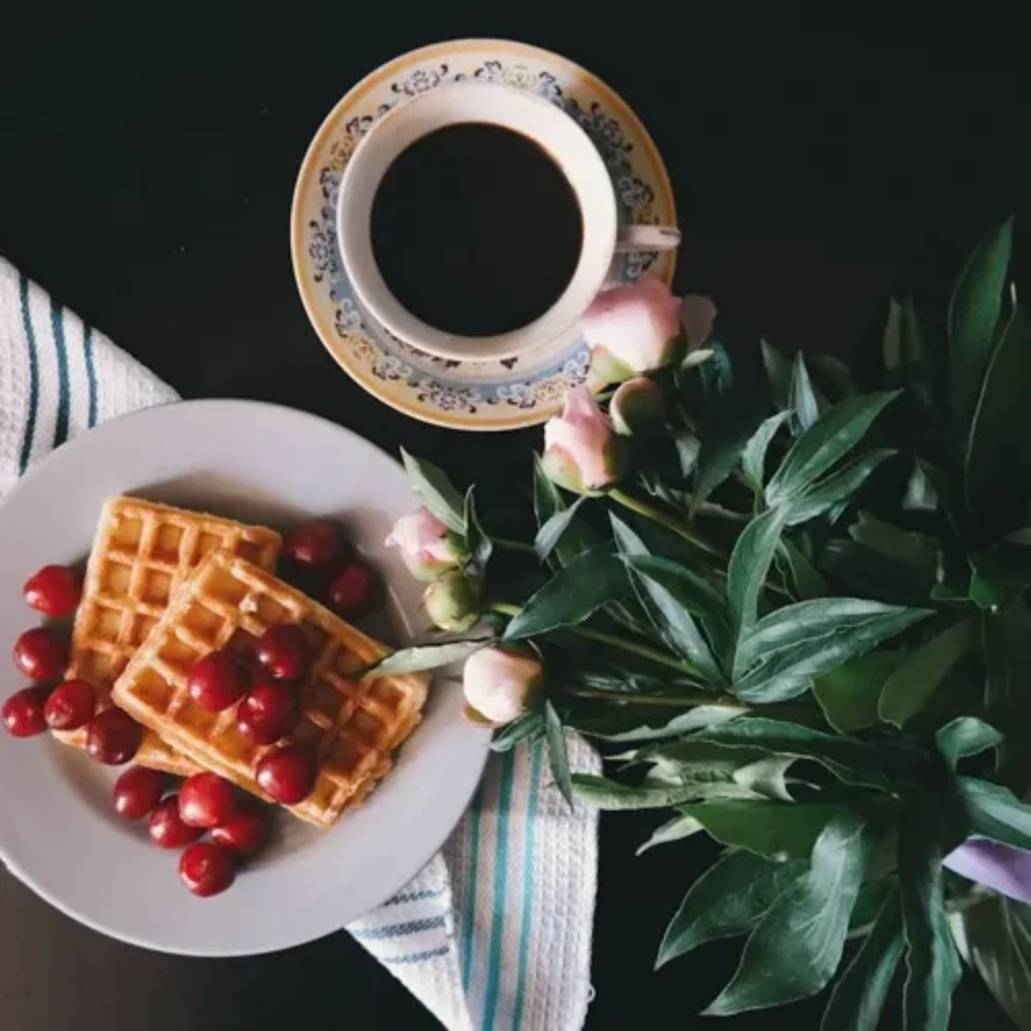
depth at the coffee cup at (489, 248): 759 mm
the golden waffle at (324, 691) breadth: 77 mm
the saucer at (403, 361) span across: 147 mm
the red cherry at (267, 714) real width: 21 mm
